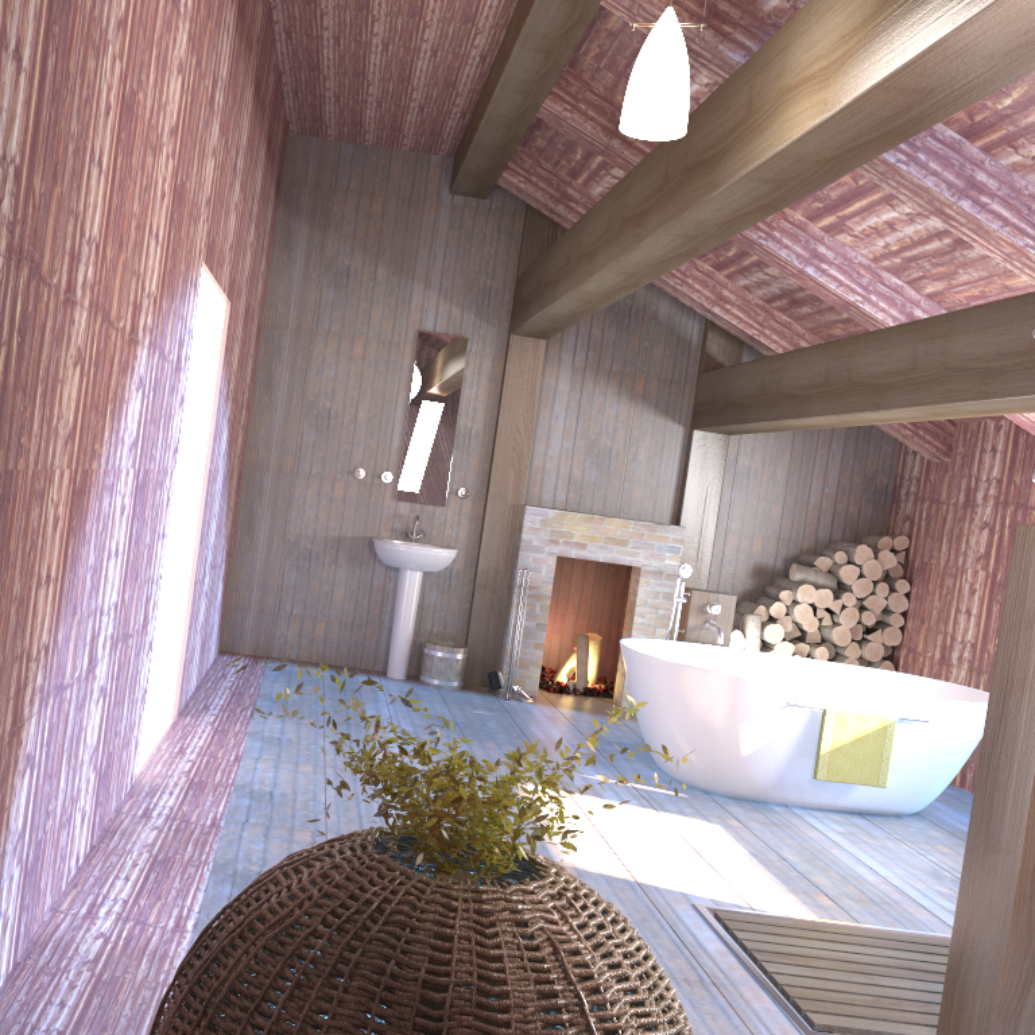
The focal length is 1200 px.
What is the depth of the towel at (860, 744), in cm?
577.7
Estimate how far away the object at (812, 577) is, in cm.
813.1
